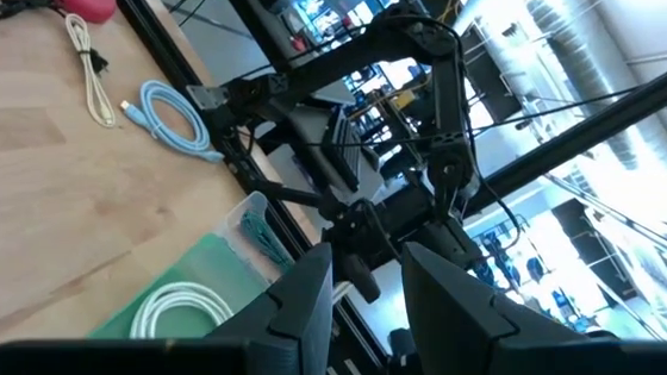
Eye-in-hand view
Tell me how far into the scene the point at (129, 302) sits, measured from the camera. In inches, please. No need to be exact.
~15 inches.
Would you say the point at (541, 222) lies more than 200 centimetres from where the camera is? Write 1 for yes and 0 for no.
1
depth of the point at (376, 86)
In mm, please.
~3845 millimetres.
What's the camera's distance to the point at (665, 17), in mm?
~3232 millimetres.
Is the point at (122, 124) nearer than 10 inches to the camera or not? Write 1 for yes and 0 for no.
0
